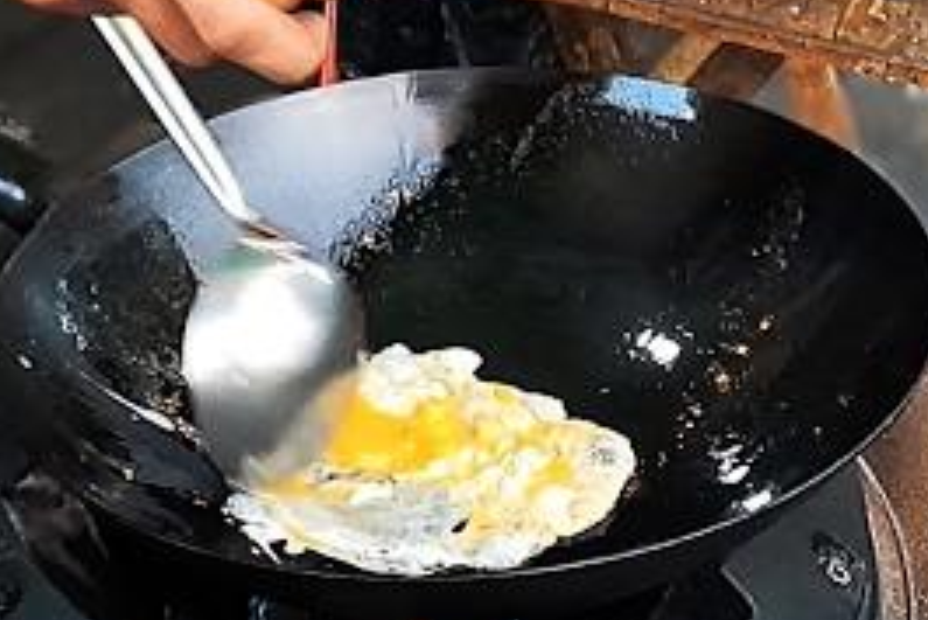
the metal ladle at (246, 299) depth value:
94 cm
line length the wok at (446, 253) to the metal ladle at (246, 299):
13 cm
